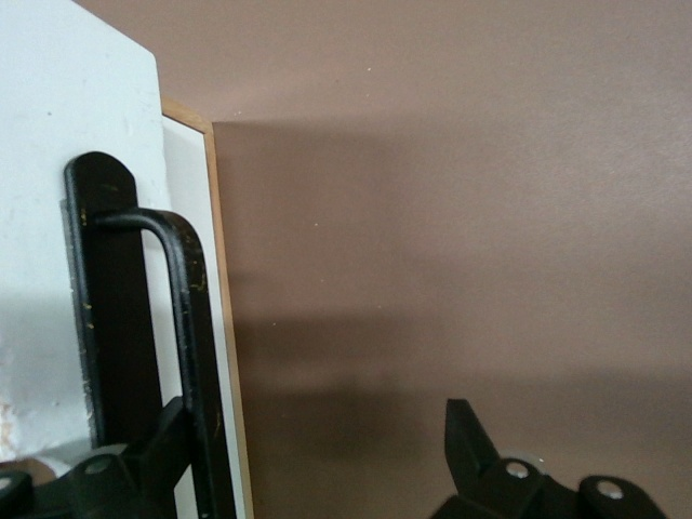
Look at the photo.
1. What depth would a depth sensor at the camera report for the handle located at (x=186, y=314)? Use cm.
The handle located at (x=186, y=314) has a depth from the camera of 13.1 centimetres.
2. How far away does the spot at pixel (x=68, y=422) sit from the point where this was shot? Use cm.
From the look of it, the spot at pixel (x=68, y=422) is 13.6 centimetres from the camera.
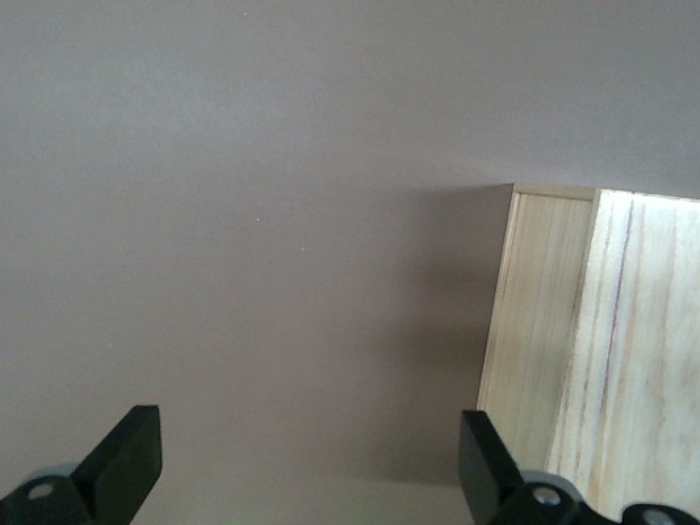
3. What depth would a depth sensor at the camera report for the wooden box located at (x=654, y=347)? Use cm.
The wooden box located at (x=654, y=347) has a depth from the camera of 44.1 centimetres.
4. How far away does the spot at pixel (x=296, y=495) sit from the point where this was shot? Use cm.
From the look of it, the spot at pixel (x=296, y=495) is 68.4 centimetres from the camera.
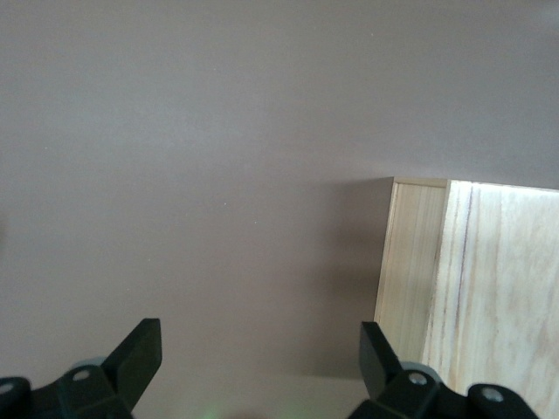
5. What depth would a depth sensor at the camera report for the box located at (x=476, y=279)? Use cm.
The box located at (x=476, y=279) has a depth from the camera of 43.5 centimetres.
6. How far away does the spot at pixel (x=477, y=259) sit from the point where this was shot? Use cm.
From the look of it, the spot at pixel (x=477, y=259) is 43.2 centimetres from the camera.
